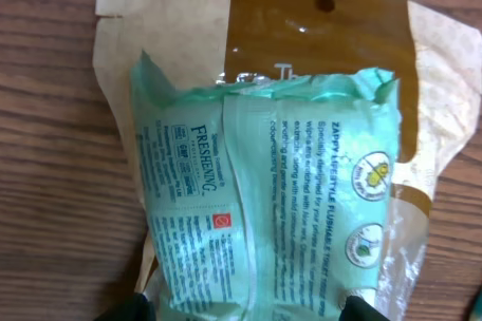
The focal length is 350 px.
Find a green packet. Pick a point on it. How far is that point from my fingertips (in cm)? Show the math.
Where the fingertips would meet: pixel (240, 312), depth ~ 9.5 cm
Green packet: pixel (267, 154), depth ~ 8.6 cm
Forward = object depth - fingertip depth = 8.6 - 9.5 = -0.9 cm
Right of the fingertips ~ 0.7 cm
Down from the fingertips ~ -4.3 cm
Total distance = sqrt(forward**2 + right**2 + down**2) = sqrt((-0.9)**2 + 0.7**2 + (-4.3)**2) = 4.4 cm
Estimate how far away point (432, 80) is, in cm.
12.6
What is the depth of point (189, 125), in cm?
8.7
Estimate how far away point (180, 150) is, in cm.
9.1
